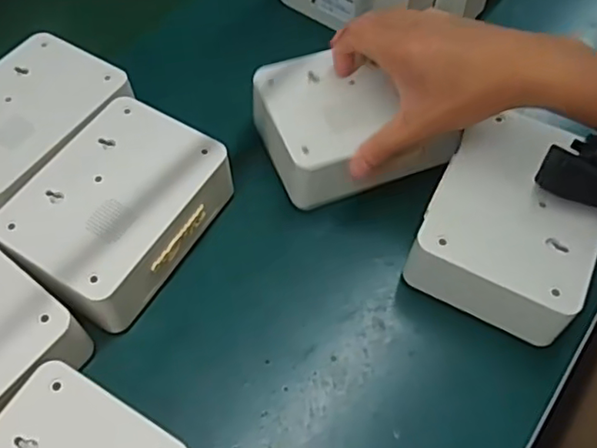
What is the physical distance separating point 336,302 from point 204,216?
0.359 feet

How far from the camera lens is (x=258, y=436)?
379 millimetres

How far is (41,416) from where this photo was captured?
0.33 meters

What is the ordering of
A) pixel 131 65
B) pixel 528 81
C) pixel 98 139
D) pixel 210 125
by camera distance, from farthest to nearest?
pixel 131 65 > pixel 210 125 > pixel 98 139 > pixel 528 81

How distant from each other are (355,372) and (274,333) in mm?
59

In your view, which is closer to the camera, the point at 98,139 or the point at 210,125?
the point at 98,139

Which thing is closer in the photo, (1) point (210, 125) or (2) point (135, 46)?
(1) point (210, 125)

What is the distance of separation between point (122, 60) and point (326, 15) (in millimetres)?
204

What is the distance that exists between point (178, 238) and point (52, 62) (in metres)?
0.18

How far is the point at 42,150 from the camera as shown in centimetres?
41.5

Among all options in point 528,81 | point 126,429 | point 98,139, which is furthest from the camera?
point 98,139

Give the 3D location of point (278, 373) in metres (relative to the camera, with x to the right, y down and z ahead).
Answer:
(-0.013, 0.096, 0.399)

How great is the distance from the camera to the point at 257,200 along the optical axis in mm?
458

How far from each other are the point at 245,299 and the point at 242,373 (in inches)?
2.00

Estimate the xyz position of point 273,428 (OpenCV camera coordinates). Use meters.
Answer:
(-0.016, 0.125, 0.381)

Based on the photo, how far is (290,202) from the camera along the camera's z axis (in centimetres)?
45.5

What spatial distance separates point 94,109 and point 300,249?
0.18m

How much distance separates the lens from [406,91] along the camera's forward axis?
39.6cm

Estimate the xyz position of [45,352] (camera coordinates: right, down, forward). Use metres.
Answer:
(-0.145, 0.073, 0.345)

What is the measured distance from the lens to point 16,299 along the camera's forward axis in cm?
35.8

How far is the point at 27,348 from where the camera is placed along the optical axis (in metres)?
0.34

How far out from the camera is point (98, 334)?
1.302ft
